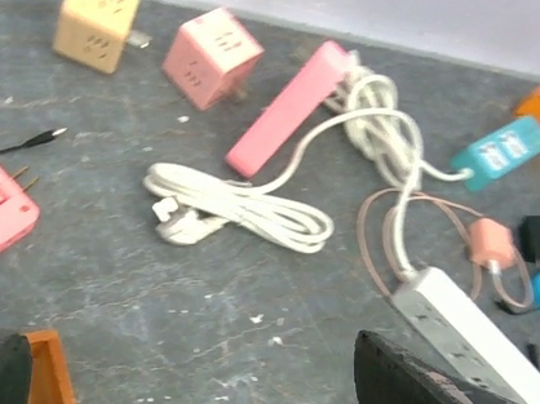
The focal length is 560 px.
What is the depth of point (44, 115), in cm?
47.3
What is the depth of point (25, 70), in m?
0.483
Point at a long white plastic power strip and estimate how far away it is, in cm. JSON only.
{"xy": [441, 311], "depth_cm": 49.0}
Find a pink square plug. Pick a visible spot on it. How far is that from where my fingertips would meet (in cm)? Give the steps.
Where the fingertips would meet: at (190, 343), depth ≈ 14.9 cm
Pink square plug: at (217, 52), depth ≈ 49.5 cm
Forward = object depth − fingertip depth = 49.5 − 14.9 = 34.6 cm
Right of the fingertips ≈ 2.0 cm
Down from the fingertips ≈ -21.6 cm
Total distance = √(forward² + right² + down²) = √(34.6² + 2.0² + (-21.6)²) = 40.8 cm
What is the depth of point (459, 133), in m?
0.689
